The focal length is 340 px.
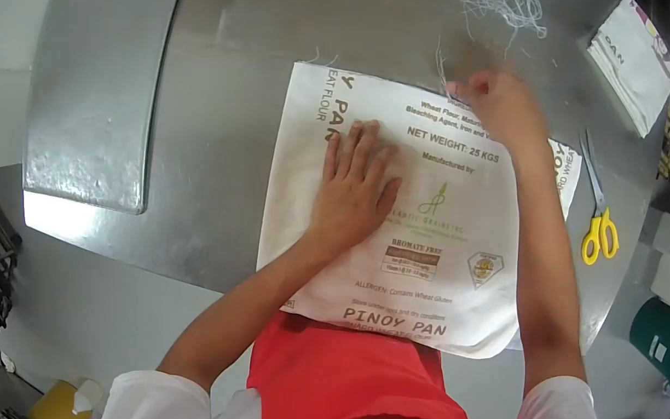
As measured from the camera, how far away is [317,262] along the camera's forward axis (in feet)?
1.38

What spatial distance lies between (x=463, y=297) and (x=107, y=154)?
24.08 inches

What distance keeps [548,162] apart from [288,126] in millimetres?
315

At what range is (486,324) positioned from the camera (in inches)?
19.44

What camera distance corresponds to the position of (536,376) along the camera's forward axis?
0.29 m

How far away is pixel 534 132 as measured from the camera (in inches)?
11.32

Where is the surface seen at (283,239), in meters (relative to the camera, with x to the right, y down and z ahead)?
(-0.071, 0.041, 0.461)

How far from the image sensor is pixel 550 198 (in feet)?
0.95

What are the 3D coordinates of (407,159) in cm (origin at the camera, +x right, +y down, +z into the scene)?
(9.6, -6.7, 43.9)

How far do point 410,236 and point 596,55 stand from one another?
45.3cm

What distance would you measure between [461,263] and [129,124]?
54.4 cm

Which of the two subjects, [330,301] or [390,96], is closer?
[390,96]

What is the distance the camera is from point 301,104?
1.388ft

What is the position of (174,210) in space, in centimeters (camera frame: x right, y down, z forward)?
(-24.0, -0.2, 46.4)

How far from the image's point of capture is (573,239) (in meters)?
0.46

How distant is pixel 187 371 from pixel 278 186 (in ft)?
0.85

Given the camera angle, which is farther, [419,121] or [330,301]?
[330,301]

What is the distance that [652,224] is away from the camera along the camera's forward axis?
51.42 inches

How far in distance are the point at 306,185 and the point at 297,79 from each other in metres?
0.14

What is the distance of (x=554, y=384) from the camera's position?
0.804 ft
